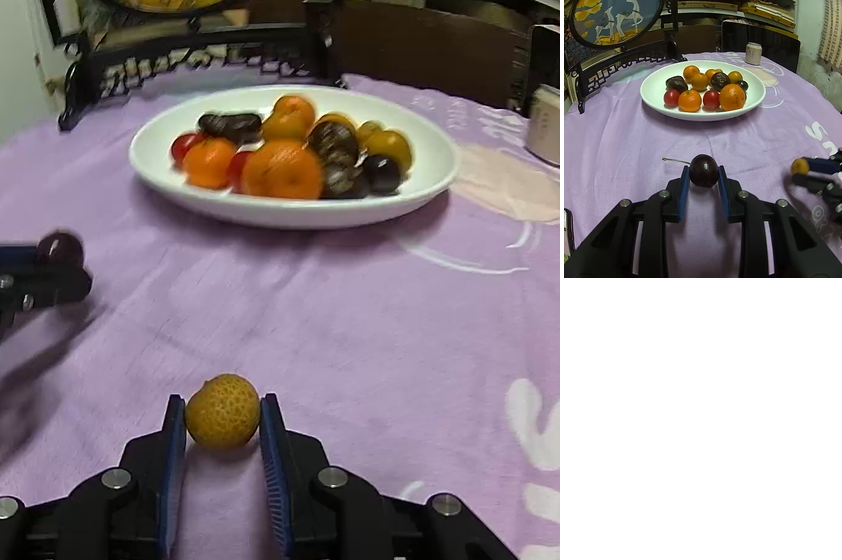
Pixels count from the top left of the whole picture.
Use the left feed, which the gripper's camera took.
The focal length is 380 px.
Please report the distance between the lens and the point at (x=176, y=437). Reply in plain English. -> The point at (x=176, y=437) sits 98 millimetres from the camera.
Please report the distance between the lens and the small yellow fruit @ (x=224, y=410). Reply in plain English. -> The small yellow fruit @ (x=224, y=410) sits 110 millimetres from the camera.
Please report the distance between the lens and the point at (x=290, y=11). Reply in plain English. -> The point at (x=290, y=11) sits 980 millimetres from the camera.
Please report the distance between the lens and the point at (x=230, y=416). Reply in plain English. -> The point at (x=230, y=416) sits 110 millimetres from the camera.
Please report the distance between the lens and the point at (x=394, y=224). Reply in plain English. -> The point at (x=394, y=224) sits 242 millimetres from the camera.
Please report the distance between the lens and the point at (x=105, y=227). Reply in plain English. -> The point at (x=105, y=227) sits 238 millimetres from the camera.
